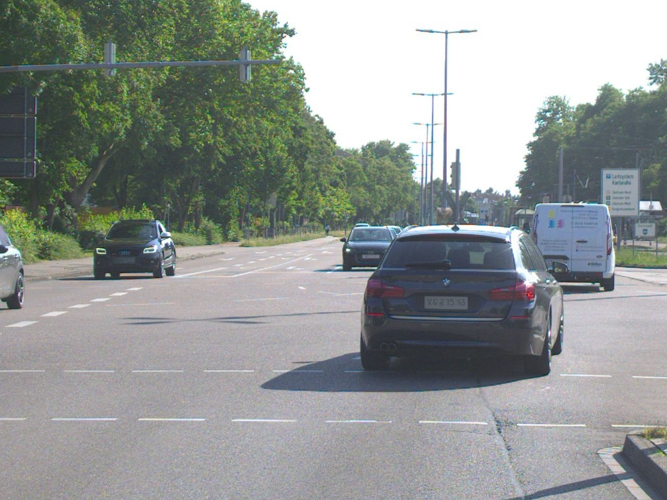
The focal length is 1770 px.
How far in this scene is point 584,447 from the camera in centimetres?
1181

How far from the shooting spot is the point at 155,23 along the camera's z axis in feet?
179

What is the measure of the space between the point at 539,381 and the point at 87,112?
55.6 metres

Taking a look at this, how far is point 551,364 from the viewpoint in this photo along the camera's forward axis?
16831 millimetres

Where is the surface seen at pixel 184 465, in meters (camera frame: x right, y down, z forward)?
(-0.91, 1.31, 10.83)

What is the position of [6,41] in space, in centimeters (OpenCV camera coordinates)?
(-927, -588, 5023)

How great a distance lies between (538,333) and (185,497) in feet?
23.3

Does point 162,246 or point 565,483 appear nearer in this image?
point 565,483

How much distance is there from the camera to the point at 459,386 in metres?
15.9

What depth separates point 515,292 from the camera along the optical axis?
1618 centimetres

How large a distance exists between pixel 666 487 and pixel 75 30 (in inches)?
1548

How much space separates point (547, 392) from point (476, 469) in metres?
4.95

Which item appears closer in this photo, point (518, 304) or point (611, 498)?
point (611, 498)

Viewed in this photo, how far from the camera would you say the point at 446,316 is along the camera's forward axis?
16165 mm

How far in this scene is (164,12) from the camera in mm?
55092

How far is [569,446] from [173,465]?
274 cm

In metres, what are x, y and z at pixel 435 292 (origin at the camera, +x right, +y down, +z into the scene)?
(0.94, 0.39, 16.26)

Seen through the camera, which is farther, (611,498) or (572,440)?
(572,440)

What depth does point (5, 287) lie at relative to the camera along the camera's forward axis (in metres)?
28.6

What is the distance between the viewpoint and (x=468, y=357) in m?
16.8

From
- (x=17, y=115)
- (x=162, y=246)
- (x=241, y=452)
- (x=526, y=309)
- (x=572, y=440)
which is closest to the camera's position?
(x=241, y=452)

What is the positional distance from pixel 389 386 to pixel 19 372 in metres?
3.67

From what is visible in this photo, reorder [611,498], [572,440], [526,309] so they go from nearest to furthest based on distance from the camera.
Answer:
[611,498] < [572,440] < [526,309]
